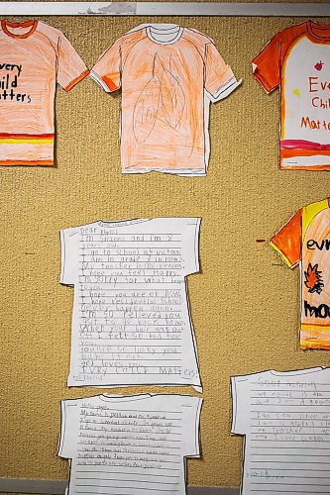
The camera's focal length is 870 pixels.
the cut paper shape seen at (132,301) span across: 0.17 metres
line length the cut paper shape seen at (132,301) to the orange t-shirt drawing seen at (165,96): 0.31 metres
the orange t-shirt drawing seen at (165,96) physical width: 0.22 metres
